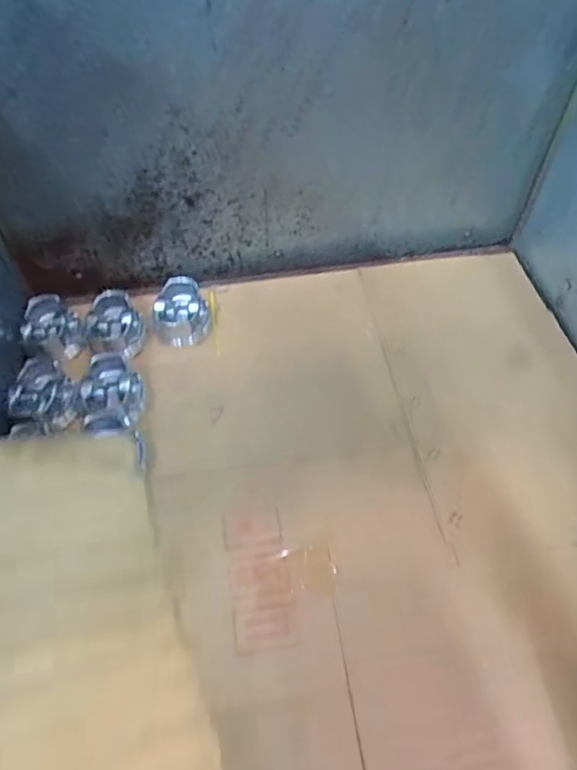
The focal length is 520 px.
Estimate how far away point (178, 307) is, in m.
0.663
